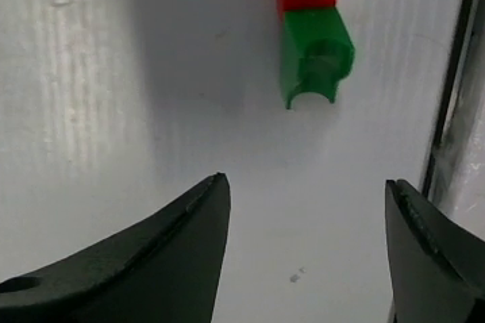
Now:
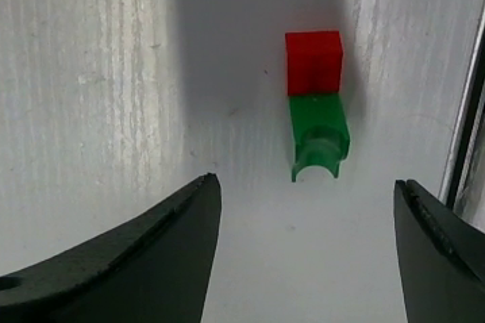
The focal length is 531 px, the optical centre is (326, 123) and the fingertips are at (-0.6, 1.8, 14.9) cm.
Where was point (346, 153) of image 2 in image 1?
[348, 70]
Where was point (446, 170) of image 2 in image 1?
[438, 96]
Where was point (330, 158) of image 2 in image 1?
[326, 81]
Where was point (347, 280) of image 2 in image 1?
[342, 216]
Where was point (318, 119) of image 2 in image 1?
[319, 33]
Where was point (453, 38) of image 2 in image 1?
out of view
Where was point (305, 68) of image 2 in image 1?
out of view
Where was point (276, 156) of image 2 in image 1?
[268, 82]
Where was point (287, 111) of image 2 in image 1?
[282, 29]
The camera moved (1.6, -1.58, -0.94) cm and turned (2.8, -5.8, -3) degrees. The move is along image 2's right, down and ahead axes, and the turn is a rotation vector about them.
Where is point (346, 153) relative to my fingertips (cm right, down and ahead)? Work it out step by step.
Match in image 1: (348, 70)
Lens distortion: small
Without the rotation = (348, 70) rotated by (-2.8, 5.8, 3) degrees = (404, 98)
Shift in x = 404 - 346 = 58 px
Pixels from centre = 404 - 326 = 78 px
Depth = (focal length * move right - pixels from centre * move ahead) / shift = (531 * 1.6 - 78 * (-0.94)) / 58 = (849.6 - (-73.32)) / 58 = 922.92 / 58 = 15.9 cm
Right of the camera = (x - centre x) * depth / focal length = (346 - 326) * 15.9 / 531 = 0.6 cm
Down from the camera = (y - centre y) * depth / focal length = (153 - 123) * 15.9 / 531 = 0.9 cm
From the fingertips = (right, down, depth) - fingertips = (0.6, 0.9, 15.9) - (-0.6, 1.8, 14.9) = (1.2, -0.9, 1.0) cm
If I closed now, would that point be between the fingertips? maybe
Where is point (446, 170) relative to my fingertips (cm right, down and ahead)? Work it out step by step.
Match in image 1: (438, 96)
Lens distortion: small
Without the rotation = (438, 96) rotated by (-2.8, 5.8, 3) degrees = (496, 129)
Shift in x = 496 - 446 = 50 px
Pixels from centre = 496 - 326 = 170 px
Depth = (focal length * move right - pixels from centre * move ahead) / shift = (531 * 1.6 - 170 * (-0.94)) / 50 = (849.6 - (-159.8)) / 50 = 1009.4 / 50 = 20.2 cm
Right of the camera = (x - centre x) * depth / focal length = (446 - 326) * 20.2 / 531 = 4.6 cm
Down from the camera = (y - centre y) * depth / focal length = (170 - 123) * 20.2 / 531 = 1.8 cm
From the fingertips = (right, down, depth) - fingertips = (4.6, 1.8, 20.2) - (-0.6, 1.8, 14.9) = (5.2, 0.0, 5.3) cm
If I closed now, would that point be between the fingertips? no
